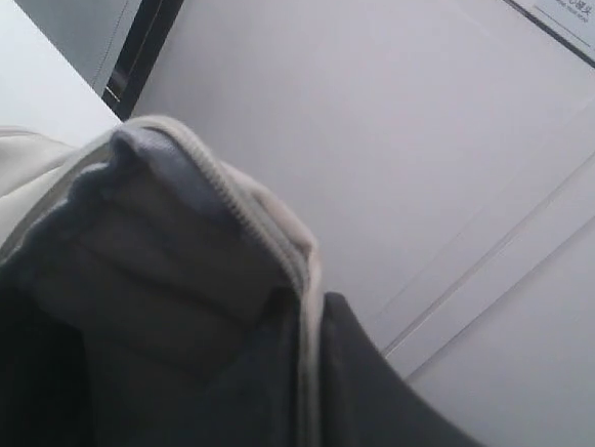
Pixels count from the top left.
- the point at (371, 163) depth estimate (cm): 92.2
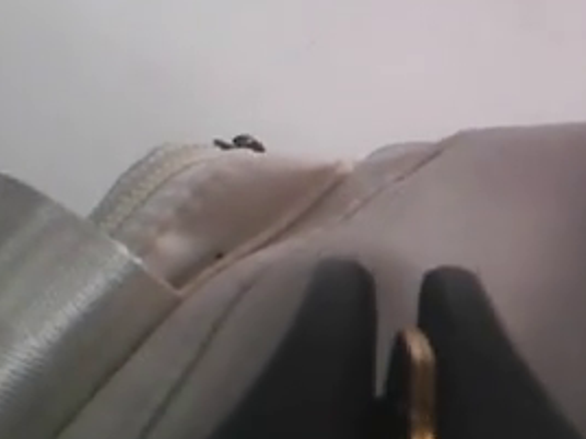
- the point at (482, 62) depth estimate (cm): 33.8
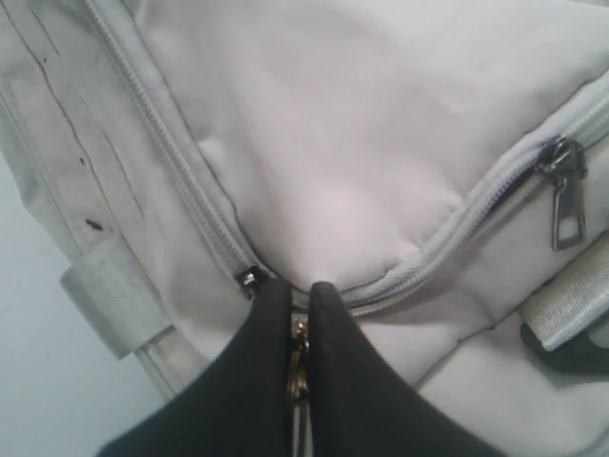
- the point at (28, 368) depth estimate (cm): 29.9
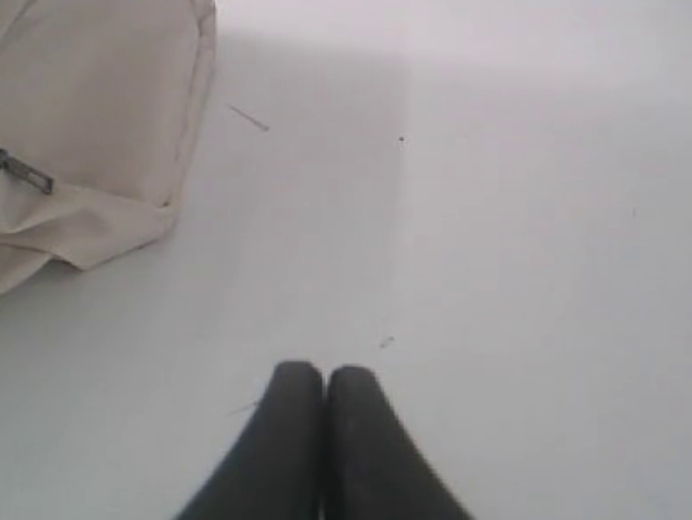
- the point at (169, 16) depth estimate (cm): 43.6
